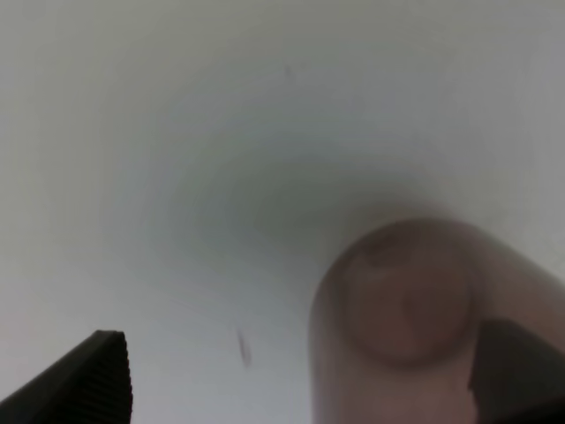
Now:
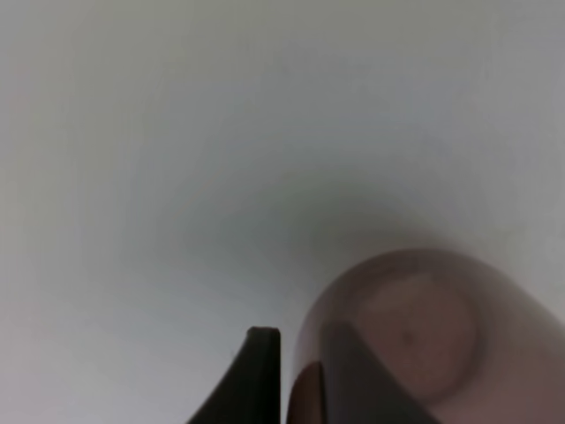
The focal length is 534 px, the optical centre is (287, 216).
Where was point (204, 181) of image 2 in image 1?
[216, 173]
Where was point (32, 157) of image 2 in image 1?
[64, 150]
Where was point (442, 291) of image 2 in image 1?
[429, 274]
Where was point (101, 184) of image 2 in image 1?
[126, 175]
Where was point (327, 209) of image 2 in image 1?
[326, 199]
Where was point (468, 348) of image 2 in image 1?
[452, 326]
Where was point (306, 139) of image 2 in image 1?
[307, 135]
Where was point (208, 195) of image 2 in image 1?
[220, 185]
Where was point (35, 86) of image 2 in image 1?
[69, 87]
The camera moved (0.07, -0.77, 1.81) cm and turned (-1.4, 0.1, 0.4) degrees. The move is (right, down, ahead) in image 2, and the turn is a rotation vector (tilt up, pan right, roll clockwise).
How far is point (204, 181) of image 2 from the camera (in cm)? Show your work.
In image 1: (216, 173)
Lens distortion: small
Corrected for the turn = (216, 173) rotated by (1.4, -0.1, -0.4) degrees = (215, 160)
Parallax in y = 160 - 181 = -21 px
Pixels from centre = 160 - 216 = -56 px
Depth = (focal length * move down - pixels from centre * move ahead) / parallax = (534 * (-0.77) - (-56) * 1.81) / (-21) = (-411.18 - (-101.36)) / (-21) = -309.82 / (-21) = 14.8 cm
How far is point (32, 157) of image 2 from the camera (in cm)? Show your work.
In image 1: (64, 150)
Lens distortion: small
Corrected for the turn = (64, 150) rotated by (1.4, -0.1, -0.4) degrees = (62, 138)
Parallax in x = 62 - 32 = 30 px
Pixels from centre = 62 - 287 = -225 px
Depth = (focal length * move right - pixels from centre * move ahead) / parallax = (534 * 0.07 - (-225) * 1.81) / 30 = (37.38 - (-407.25)) / 30 = 444.63 / 30 = 14.8 cm
